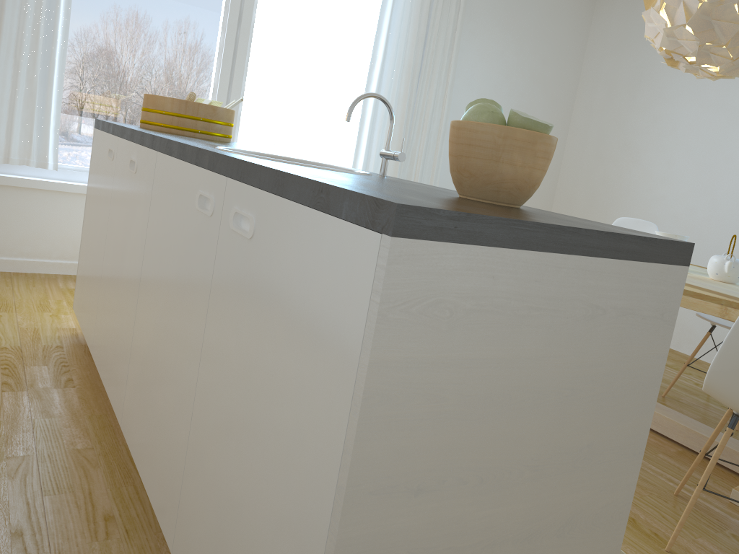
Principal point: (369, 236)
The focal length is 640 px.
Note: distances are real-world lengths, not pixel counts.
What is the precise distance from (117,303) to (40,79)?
2039 millimetres

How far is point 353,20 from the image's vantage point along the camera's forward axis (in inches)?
177

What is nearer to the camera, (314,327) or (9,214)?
(314,327)

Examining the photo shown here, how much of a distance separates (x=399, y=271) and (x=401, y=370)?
13cm

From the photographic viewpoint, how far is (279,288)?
1.00 metres

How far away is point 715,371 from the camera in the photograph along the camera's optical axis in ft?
6.09

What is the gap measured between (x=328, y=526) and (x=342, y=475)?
8 centimetres

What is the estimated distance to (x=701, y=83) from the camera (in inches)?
183

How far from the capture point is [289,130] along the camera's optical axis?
4.42 meters

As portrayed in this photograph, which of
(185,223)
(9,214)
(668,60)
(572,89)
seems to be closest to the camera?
(185,223)

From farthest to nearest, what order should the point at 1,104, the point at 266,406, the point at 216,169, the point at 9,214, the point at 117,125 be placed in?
the point at 9,214 → the point at 1,104 → the point at 117,125 → the point at 216,169 → the point at 266,406

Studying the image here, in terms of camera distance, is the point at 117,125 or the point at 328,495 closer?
the point at 328,495

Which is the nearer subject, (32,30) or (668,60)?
(668,60)

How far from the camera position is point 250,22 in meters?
4.10

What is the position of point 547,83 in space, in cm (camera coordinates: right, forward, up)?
(151, 542, 130)

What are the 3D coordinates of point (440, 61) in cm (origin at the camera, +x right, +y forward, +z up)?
(53, 474, 130)

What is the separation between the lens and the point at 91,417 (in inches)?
82.6

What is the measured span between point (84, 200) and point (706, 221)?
163 inches

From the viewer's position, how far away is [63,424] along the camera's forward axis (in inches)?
79.5

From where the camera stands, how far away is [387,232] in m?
0.75

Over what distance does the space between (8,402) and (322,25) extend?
3156 millimetres

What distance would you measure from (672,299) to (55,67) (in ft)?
11.2

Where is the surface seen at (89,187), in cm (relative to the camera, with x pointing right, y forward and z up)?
(-120, 274, 21)
